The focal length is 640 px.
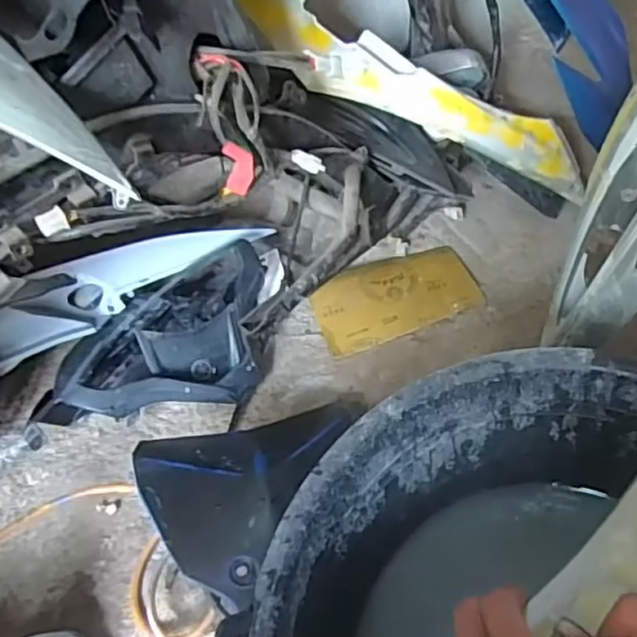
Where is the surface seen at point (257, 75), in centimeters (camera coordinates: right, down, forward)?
(-5.8, -26.5, 74.4)

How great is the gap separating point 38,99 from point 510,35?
1018 millimetres

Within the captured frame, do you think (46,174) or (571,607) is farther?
(46,174)

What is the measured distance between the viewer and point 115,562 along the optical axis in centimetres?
74.5

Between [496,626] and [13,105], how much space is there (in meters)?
0.48

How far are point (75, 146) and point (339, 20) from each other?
0.70 metres

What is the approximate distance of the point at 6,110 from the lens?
0.52 meters

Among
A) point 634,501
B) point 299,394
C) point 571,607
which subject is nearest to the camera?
point 571,607

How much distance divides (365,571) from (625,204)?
454 mm

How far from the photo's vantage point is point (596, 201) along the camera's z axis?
646mm

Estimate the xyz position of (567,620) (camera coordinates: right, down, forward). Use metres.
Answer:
(0.133, 0.161, 0.317)

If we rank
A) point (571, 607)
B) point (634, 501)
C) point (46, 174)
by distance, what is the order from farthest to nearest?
1. point (46, 174)
2. point (634, 501)
3. point (571, 607)

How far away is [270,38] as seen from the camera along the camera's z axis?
0.87 meters

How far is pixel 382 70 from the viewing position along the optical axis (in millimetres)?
875

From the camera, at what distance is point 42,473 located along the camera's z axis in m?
0.85

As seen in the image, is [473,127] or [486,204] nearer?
[473,127]

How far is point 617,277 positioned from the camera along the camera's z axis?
0.59m

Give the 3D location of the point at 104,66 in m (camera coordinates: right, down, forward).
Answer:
(-0.166, -0.203, 0.573)

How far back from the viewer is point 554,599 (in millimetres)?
327

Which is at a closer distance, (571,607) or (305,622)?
(571,607)

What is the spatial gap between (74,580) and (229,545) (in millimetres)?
220

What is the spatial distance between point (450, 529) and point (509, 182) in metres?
0.54

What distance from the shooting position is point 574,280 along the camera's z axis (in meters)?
0.69
